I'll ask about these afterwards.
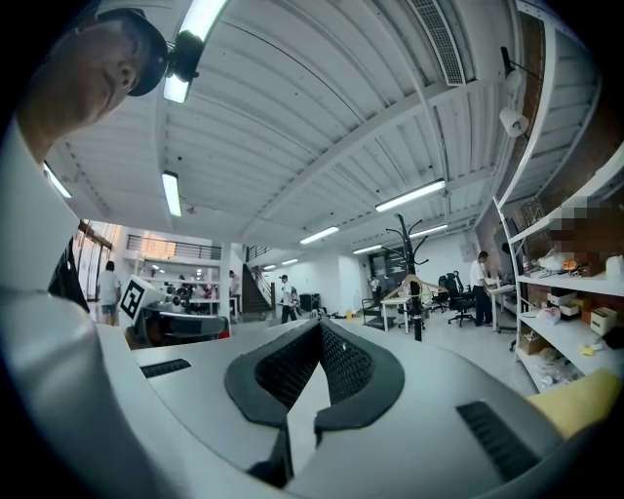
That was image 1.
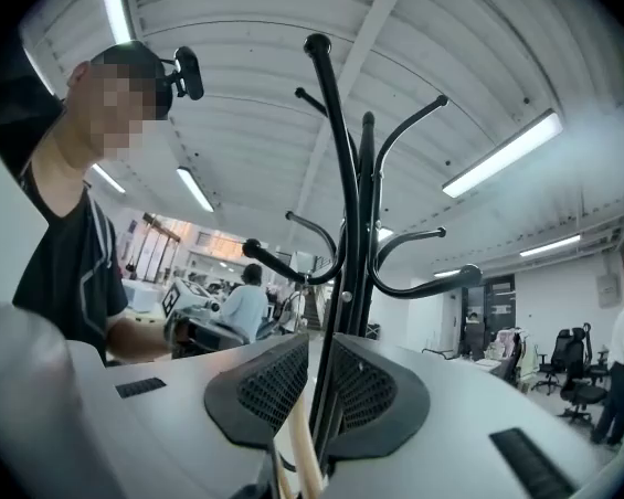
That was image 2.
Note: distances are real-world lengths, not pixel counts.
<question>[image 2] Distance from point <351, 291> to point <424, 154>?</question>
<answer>1.91 m or so.</answer>
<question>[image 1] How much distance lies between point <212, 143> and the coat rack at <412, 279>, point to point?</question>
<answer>Close to 2.42 m.</answer>
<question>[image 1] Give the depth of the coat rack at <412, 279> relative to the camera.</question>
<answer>Roughly 0.88 m from the viewpoint.</answer>
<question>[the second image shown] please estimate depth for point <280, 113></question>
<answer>Roughly 1.36 m.</answer>
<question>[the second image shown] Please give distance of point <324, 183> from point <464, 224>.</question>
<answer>It's about 2.40 m.</answer>
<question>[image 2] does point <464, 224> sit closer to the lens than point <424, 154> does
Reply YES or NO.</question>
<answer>NO.</answer>
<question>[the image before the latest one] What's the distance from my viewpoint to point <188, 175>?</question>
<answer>Estimated at 1.69 m.</answer>
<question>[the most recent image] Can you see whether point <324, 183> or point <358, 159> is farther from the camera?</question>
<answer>Point <324, 183> is further.</answer>
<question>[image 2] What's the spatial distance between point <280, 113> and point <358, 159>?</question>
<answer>Around 1.63 m, point to point.</answer>
